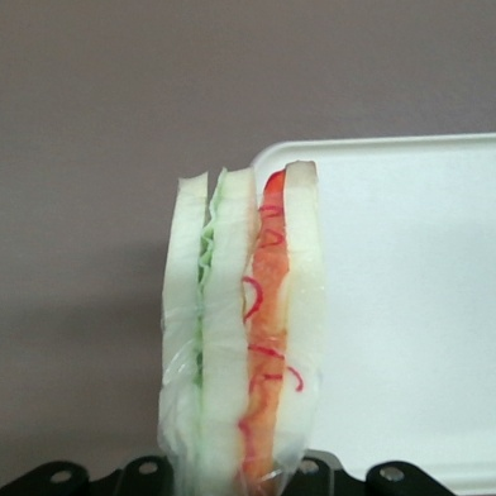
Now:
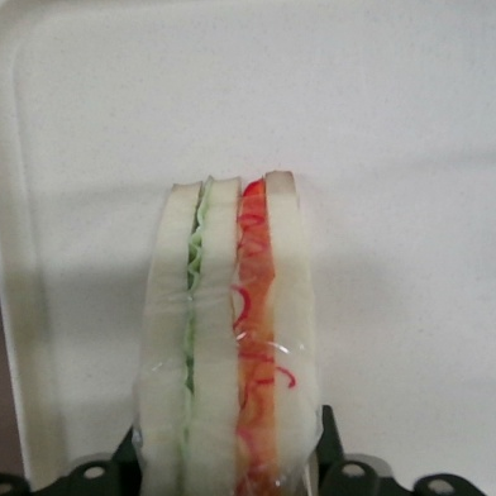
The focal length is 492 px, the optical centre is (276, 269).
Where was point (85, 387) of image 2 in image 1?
hidden
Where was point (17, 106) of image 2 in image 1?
hidden
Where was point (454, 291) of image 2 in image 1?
[489, 310]
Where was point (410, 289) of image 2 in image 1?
[466, 308]
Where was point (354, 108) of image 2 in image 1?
[440, 211]
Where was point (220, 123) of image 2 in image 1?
[369, 216]
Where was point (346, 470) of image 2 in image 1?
on the gripper
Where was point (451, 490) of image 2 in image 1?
on the gripper
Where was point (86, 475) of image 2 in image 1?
on the gripper
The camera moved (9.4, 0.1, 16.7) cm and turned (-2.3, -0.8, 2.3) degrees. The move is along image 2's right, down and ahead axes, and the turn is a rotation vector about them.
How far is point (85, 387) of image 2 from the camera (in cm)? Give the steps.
Same point in image 1: hidden, so can't triangulate
Depth by eye ≈ 20.1 cm
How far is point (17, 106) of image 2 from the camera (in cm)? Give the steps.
Same point in image 1: hidden, so can't triangulate
Depth by eye ≈ 18.9 cm
